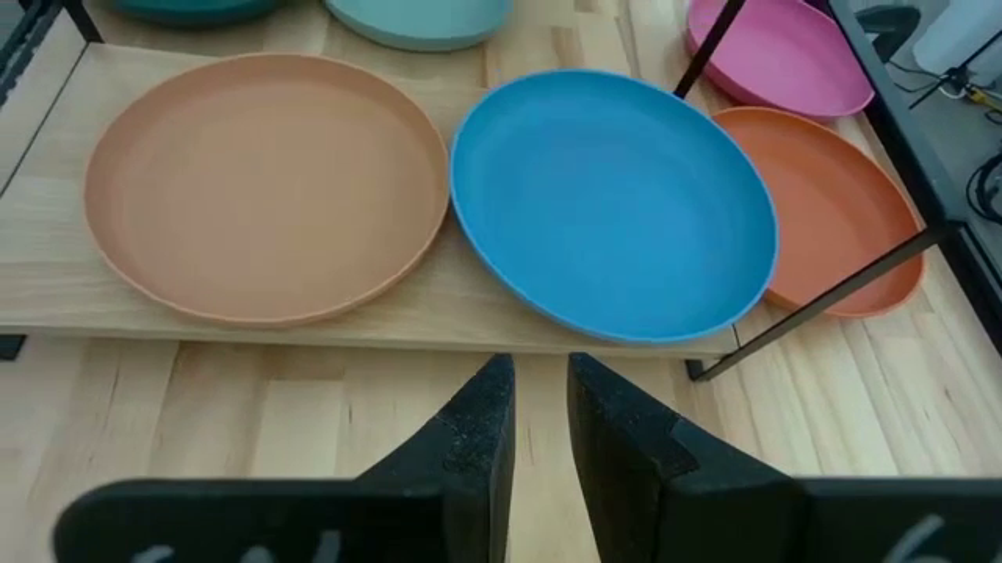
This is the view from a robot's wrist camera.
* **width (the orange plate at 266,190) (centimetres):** 18.5
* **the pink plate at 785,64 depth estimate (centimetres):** 51.8
